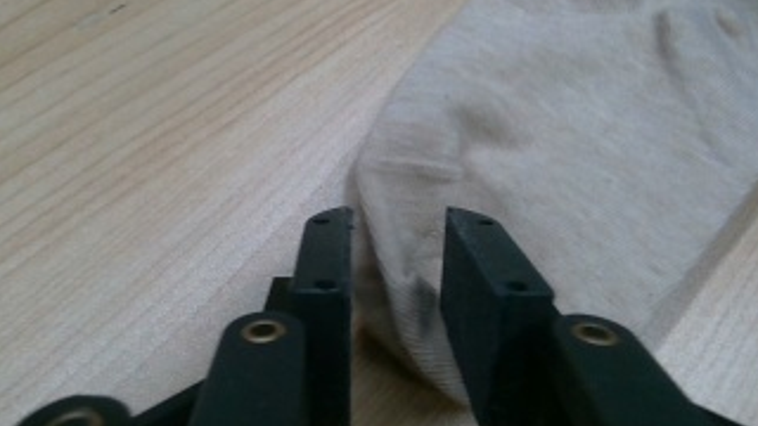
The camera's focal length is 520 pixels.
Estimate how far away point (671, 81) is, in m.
0.144
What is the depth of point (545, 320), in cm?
7.3
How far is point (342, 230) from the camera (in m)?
0.091
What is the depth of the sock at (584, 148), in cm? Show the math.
Real size ~ 9.4 cm
Opposite edges: (430, 45), (724, 241)
Size in the image = sqrt((724 - 430)**2 + (241 - 45)**2) = 353 px
Distance = focal length * real size / size in the image = 520 * 9.4 / 353 = 13.8 cm
